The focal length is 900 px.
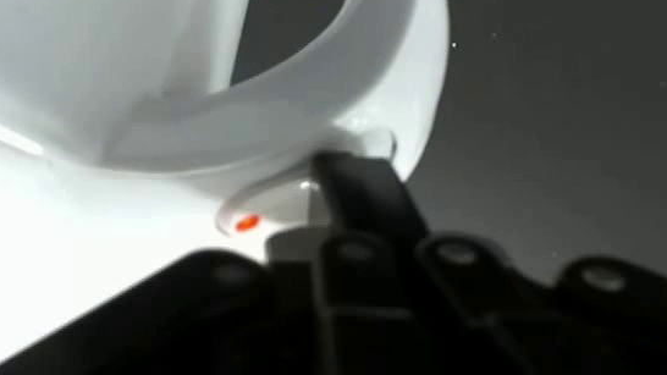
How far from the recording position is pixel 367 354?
0.328 feet

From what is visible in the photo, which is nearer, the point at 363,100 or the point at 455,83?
the point at 363,100

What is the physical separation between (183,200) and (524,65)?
235 mm

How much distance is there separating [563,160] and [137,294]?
0.333 m

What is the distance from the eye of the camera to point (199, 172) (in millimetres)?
167

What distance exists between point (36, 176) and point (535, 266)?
36.1cm

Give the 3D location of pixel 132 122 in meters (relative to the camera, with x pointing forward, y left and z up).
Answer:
(0.176, 0.040, 0.013)

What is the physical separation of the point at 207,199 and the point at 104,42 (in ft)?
0.134

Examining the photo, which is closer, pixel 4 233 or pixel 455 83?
pixel 4 233

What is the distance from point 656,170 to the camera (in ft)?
1.390

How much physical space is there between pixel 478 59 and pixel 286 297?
0.265 metres

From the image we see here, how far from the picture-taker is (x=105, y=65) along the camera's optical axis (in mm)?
179

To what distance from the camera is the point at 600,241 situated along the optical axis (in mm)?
468

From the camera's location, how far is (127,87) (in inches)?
7.15

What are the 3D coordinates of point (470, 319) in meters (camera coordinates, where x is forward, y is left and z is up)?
(0.114, -0.016, -0.016)

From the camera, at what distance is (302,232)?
0.161 meters

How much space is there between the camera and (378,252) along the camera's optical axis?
131 millimetres

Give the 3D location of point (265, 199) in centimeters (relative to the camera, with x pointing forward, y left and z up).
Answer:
(17.0, 1.3, -0.2)

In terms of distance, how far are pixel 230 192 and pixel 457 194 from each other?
28.5 cm

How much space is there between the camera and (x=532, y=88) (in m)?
0.387
